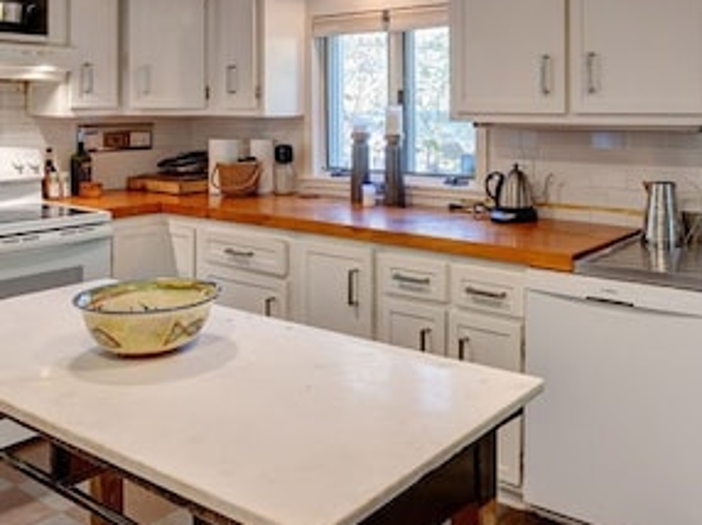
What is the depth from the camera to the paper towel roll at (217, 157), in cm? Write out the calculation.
Opposite edges: (216, 138), (216, 194)
Physical size parallel to the image plane ≈ 28.6 cm
Apparent size = 194 - 138 = 56 px
Focal length ≈ 800 px
Distance = focal length × physical size / apparent size = 800 × 28.6 / 56 = 408.6 cm
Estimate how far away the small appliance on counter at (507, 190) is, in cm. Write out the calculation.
Opposite edges: (512, 164), (512, 224)
Physical size parallel to the image plane ≈ 24.2 cm
Apparent size = 224 - 164 = 60 px
Distance = focal length × physical size / apparent size = 800 × 24.2 / 60 = 322.7 cm
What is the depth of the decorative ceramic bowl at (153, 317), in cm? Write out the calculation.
Opposite edges: (73, 305), (217, 294)
Physical size parallel to the image plane ≈ 29.9 cm
Apparent size = √((217 - 73)² + (305 - 294)²) = 144 px
Distance = focal length × physical size / apparent size = 800 × 29.9 / 144 = 166.1 cm
